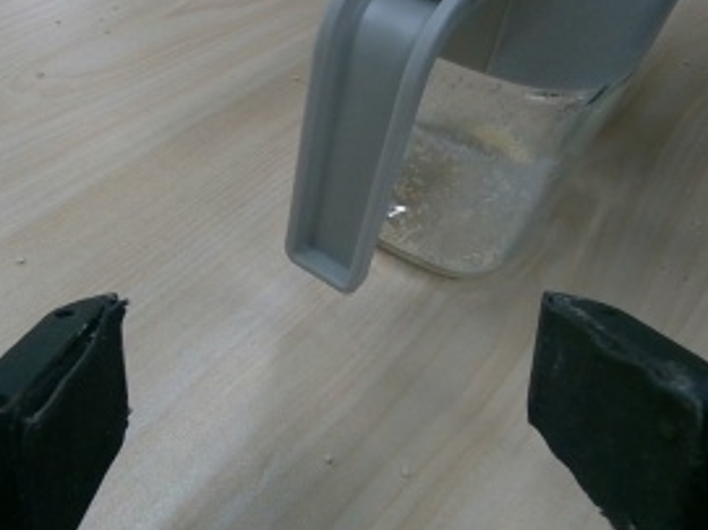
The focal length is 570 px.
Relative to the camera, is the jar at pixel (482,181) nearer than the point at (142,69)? Yep.
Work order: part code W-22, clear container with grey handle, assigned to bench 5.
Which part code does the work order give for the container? W-22
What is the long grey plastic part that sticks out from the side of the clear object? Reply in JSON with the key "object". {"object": "handle"}
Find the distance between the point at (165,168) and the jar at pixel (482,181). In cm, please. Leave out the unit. 11.1
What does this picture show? A clear container with a grey handle stands on a light wood-grain surface, with the two dark jaws of a gripper at the left and right edges.
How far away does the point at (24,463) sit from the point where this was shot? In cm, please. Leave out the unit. 6.0
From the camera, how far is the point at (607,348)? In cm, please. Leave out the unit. 8.2
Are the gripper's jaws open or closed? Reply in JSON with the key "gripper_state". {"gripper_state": "open"}
